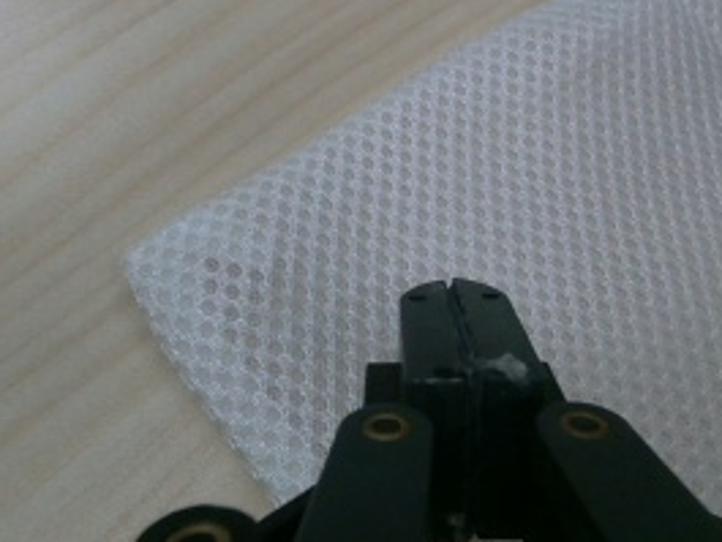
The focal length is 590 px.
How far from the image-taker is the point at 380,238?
5.36 inches

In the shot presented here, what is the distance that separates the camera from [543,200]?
0.466 feet

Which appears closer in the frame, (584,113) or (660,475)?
(660,475)

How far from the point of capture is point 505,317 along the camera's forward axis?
0.088 m

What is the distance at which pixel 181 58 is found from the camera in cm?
15.1

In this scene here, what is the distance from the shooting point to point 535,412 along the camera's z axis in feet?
0.247

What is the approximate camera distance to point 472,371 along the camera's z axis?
76mm

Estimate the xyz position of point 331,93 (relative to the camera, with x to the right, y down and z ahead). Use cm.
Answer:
(-0.7, -4.4, 14.9)

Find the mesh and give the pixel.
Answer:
[666, 194]

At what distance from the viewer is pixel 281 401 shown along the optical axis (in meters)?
0.117

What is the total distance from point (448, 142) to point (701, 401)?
0.084 metres

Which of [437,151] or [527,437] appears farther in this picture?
[437,151]

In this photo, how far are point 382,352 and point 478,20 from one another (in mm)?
102

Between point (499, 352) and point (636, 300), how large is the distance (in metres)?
0.068

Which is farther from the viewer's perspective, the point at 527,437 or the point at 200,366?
the point at 200,366

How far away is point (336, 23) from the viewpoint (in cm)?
15.6

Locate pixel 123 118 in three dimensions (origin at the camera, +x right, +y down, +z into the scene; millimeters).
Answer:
(-55, -36, 143)

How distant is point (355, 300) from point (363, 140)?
4.5 centimetres
